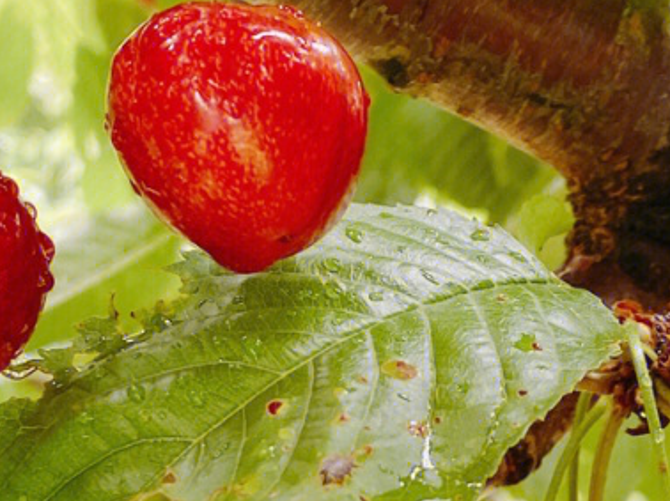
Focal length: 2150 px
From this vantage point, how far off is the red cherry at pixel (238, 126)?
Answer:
0.193 metres.
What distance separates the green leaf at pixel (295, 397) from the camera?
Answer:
0.194 metres.
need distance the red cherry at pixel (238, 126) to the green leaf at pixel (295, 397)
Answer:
0.025 metres.
